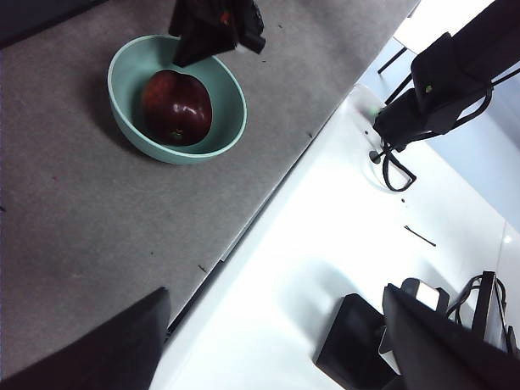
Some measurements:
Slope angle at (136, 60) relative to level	66 deg
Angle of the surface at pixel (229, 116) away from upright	26 deg
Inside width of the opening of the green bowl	116 mm
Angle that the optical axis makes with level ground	54 deg
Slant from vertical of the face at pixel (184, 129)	23 deg
